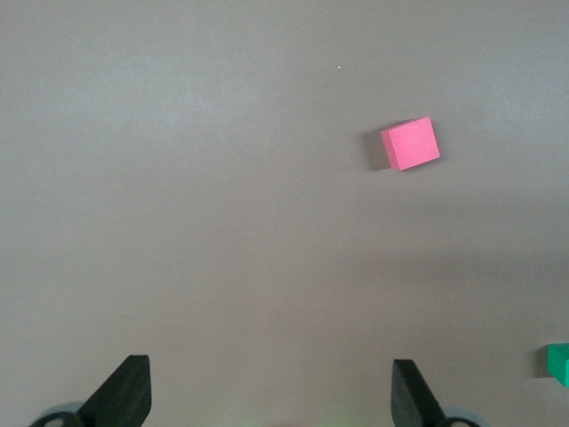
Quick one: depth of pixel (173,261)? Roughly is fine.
680 millimetres
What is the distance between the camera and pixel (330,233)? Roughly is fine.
658 millimetres
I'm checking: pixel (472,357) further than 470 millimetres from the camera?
yes
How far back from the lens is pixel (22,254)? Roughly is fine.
692 millimetres
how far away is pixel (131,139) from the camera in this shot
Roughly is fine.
650 millimetres
